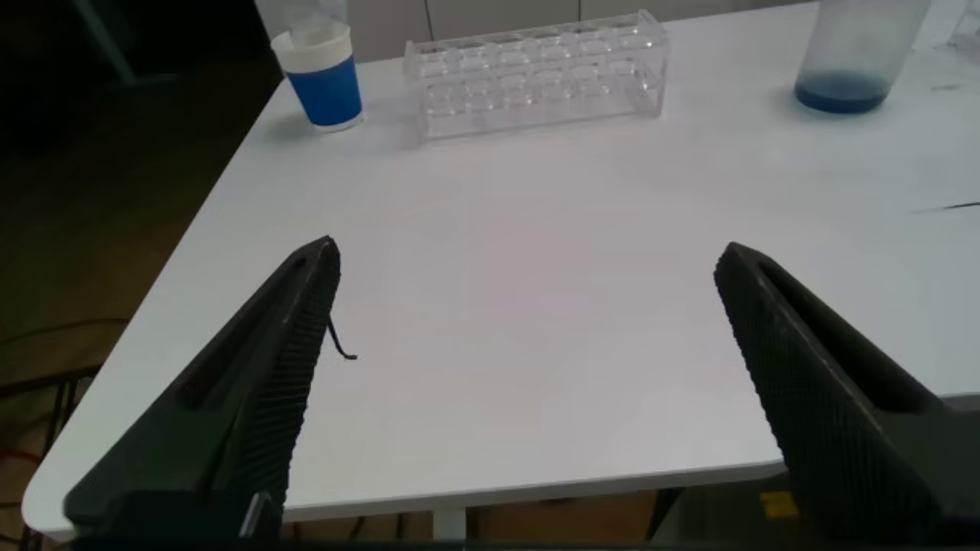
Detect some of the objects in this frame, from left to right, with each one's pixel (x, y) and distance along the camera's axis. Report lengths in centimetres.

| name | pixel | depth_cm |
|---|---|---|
| blue and white cup | [317, 60] | 47.1 |
| clear plastic tube rack | [601, 68] | 45.2 |
| clear cup with blue liquid | [858, 49] | 40.2 |

